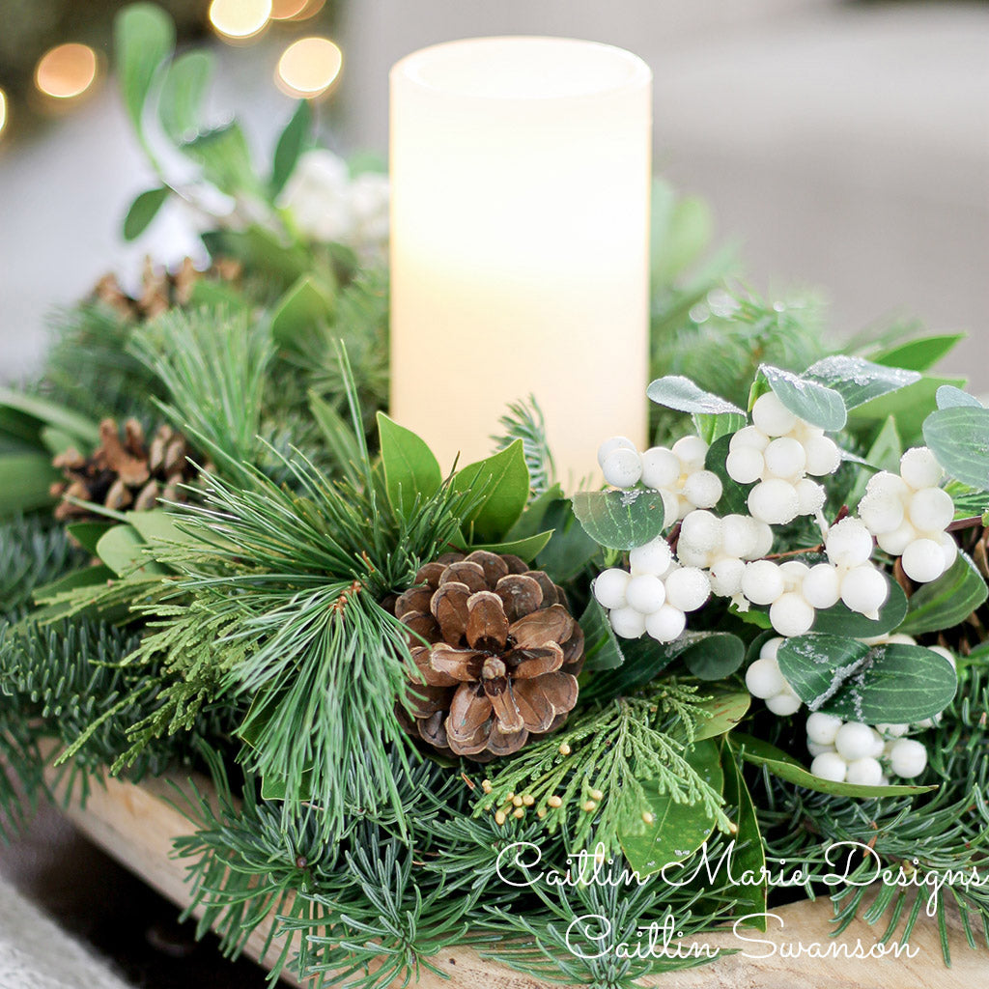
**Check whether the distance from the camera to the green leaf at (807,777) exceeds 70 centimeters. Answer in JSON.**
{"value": false}

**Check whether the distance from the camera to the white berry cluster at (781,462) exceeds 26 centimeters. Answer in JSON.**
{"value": true}

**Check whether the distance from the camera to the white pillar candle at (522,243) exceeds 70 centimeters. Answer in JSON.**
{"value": false}

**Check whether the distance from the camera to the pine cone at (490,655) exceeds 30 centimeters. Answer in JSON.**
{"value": true}

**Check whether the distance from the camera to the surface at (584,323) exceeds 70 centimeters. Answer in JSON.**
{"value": false}

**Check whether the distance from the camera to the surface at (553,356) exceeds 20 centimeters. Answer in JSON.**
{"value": true}

